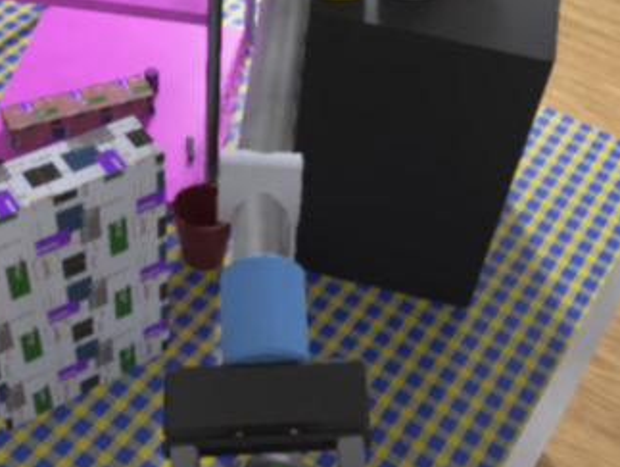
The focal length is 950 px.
Measured from the camera, point column 210, row 39 is 1023 mm away.
From the viewpoint of this photo, point column 572, row 245 is 1262 mm away.
The real-world distance between point column 325, row 460 and point column 152, row 162 is approximately 375 mm.
Point column 162, row 108 lies at roughly 1344 mm from the camera.
From the viewpoint of this photo, point column 359, row 29 is 915 mm away.
Along the camera's viewing axis, point column 325, row 460 is 1013 mm out.
Point column 285, row 27 sits 751 mm from the camera.
